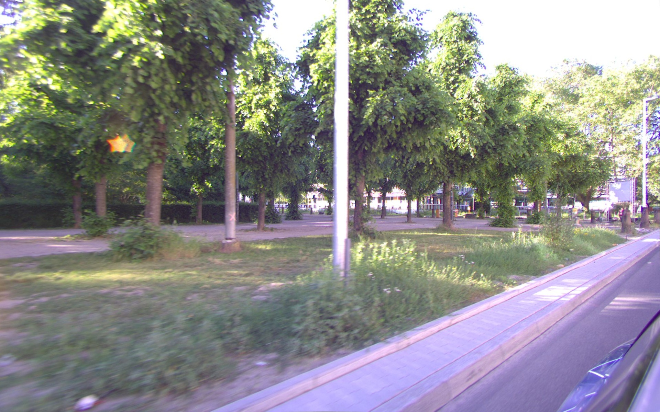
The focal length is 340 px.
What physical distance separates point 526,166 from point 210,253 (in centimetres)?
1958

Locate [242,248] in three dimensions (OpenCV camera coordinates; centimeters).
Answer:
(-230, 122, 942)

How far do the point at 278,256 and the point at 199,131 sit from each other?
14187 mm

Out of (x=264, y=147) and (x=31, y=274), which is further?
(x=264, y=147)

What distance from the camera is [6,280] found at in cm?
578

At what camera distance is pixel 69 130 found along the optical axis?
11.0 metres

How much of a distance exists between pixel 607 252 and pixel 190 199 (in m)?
26.6

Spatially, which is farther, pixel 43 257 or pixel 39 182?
pixel 39 182

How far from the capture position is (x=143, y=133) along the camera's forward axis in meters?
7.35

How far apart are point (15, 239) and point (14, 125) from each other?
12.2 ft

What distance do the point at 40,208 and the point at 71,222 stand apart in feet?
15.7

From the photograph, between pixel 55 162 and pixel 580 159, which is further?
pixel 580 159

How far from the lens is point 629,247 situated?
34.7ft

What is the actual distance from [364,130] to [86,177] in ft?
33.8

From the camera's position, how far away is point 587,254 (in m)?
8.57

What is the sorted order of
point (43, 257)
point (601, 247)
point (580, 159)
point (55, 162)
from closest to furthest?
point (43, 257) → point (601, 247) → point (55, 162) → point (580, 159)

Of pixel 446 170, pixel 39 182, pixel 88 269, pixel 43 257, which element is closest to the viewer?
pixel 88 269

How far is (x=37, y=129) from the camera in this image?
10413 mm

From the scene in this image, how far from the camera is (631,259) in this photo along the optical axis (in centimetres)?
838

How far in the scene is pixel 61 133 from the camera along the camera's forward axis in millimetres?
11107

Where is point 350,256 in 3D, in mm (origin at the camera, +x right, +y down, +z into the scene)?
(614, 1298, 8410)

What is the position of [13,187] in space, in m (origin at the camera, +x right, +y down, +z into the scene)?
(-19.51, -0.89, 21.32)

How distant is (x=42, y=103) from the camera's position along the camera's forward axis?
12.5m
